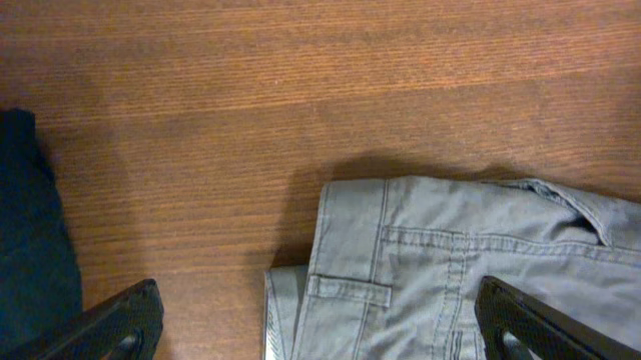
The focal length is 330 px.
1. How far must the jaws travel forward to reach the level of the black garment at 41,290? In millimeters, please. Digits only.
56
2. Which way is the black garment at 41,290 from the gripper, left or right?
left
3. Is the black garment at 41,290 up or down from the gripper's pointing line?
down
